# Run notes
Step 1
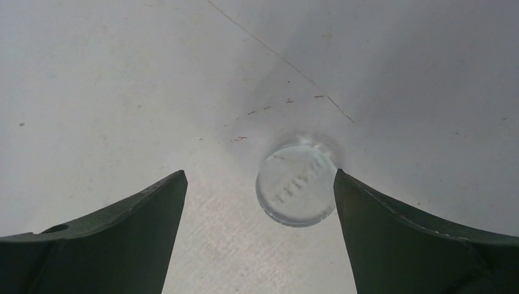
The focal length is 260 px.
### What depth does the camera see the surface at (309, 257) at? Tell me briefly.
Somewhere near 19.4 cm.

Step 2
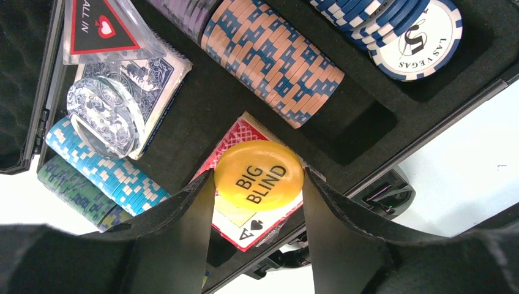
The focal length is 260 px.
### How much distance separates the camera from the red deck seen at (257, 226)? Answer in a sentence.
The depth is 18.6 cm.

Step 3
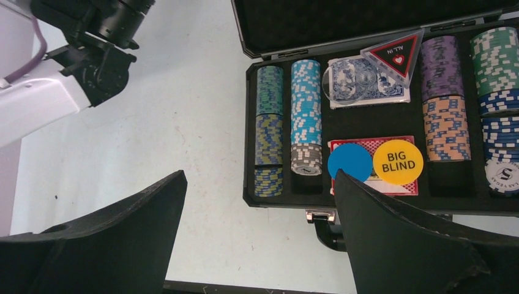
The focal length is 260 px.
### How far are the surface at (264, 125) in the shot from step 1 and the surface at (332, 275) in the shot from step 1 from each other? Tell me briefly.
approx 12.3 cm

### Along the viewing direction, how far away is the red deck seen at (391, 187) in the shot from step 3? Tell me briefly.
Close to 29.0 cm.

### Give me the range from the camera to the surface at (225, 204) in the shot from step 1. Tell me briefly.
19.3 cm, roughly.

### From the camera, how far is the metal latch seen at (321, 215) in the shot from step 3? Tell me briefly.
Maybe 33.0 cm.

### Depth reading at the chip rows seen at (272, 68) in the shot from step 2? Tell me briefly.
About 12.5 cm from the camera.

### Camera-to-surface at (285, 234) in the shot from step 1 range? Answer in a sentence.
The surface at (285, 234) in the shot from step 1 sits about 19.3 cm away.

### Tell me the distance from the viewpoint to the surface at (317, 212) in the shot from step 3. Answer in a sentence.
I'd say 33.1 cm.

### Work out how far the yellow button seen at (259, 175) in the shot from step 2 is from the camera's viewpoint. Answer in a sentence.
It's 14.2 cm away.

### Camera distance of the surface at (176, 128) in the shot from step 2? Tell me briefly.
Looks like 18.0 cm.

